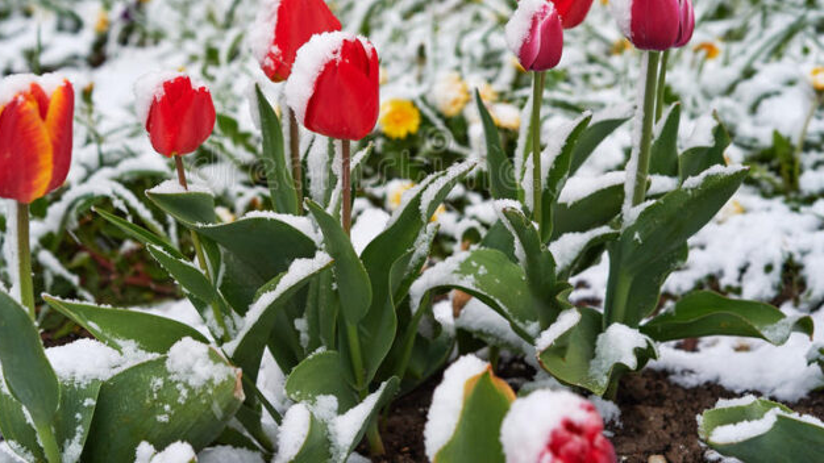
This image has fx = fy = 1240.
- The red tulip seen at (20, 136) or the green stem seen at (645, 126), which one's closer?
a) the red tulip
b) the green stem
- a
